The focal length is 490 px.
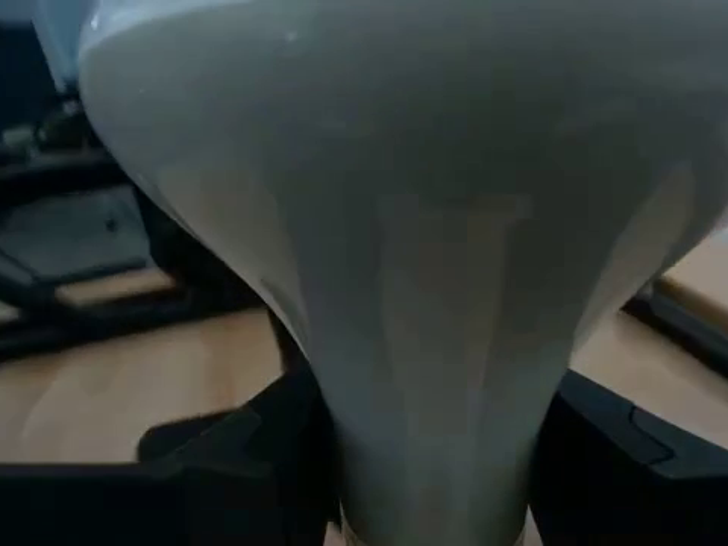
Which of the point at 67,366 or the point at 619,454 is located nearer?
the point at 619,454

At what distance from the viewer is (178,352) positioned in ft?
1.566

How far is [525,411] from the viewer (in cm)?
7.0

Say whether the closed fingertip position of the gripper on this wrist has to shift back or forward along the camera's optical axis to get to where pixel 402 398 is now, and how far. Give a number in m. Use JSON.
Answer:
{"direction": "back", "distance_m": 0.042}

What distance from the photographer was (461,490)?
0.239ft

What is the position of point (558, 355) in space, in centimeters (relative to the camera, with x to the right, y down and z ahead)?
(2.6, 1.1, 6.5)

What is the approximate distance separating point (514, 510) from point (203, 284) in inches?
19.90

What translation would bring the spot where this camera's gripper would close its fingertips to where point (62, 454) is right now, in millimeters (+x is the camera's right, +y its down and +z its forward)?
(-236, 115, 259)

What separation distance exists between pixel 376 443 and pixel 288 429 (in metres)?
0.014

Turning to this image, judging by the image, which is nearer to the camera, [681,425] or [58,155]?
[681,425]

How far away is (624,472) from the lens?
2.40 inches

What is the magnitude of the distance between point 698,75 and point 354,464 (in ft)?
0.221

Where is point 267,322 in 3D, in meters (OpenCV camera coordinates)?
(-0.099, 0.051, 0.511)

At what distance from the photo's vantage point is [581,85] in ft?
0.144

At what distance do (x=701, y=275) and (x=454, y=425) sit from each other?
516 mm

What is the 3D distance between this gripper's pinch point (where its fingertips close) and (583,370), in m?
0.311

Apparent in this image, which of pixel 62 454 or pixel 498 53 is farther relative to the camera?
pixel 62 454

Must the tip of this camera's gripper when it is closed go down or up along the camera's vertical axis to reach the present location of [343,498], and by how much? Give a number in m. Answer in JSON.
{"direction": "down", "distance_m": 0.020}

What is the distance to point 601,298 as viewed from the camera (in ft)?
0.198

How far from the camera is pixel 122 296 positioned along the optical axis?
564 millimetres

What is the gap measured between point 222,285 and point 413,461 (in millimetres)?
495

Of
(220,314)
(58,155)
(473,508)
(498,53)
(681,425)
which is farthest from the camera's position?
(58,155)

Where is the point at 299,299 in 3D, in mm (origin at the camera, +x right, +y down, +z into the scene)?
(-8, 3, 65)

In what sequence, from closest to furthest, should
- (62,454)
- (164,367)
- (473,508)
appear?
(473,508)
(62,454)
(164,367)

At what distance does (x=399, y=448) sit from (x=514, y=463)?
0.063ft

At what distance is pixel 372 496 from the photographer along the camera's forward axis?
3.09 inches

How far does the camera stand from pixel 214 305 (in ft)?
1.757
